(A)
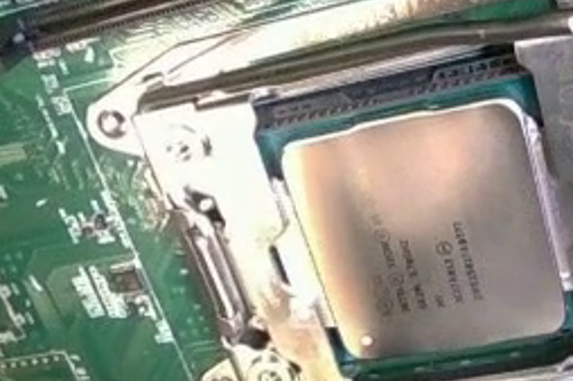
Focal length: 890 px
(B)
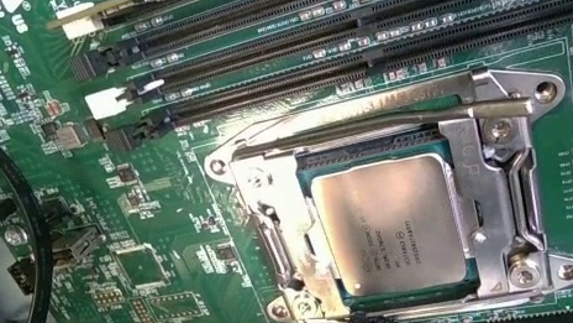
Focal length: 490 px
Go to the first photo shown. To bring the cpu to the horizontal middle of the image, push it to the left.
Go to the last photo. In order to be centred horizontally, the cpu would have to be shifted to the left.
